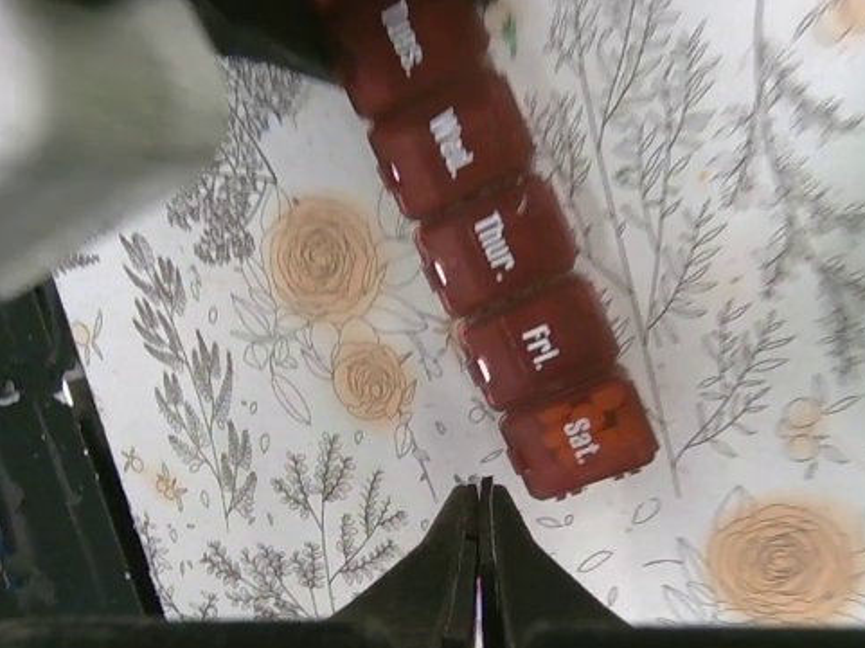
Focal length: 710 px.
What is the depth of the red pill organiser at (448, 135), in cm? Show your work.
Physical size ≈ 3.8 cm
Edges: (418, 240), (545, 183)
Size in pixels = sqrt((545 - 418)^2 + (240 - 183)^2) = 139 px
Depth = focal length * physical size / size in pixels = 710 * 3.8 / 139 = 19.4 cm
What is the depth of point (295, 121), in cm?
21.6
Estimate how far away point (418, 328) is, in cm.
22.4
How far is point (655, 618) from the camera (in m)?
0.231
